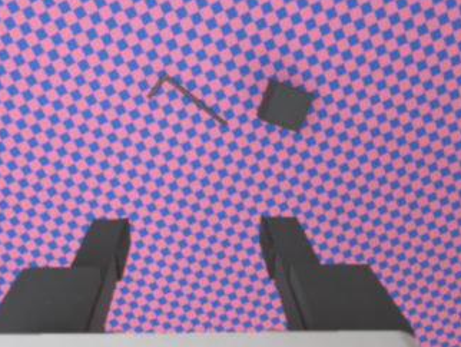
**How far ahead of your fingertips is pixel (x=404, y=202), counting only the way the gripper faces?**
29.1 cm

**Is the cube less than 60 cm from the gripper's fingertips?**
yes

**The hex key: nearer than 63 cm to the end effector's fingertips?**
yes

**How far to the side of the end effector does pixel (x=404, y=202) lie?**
22.6 cm right

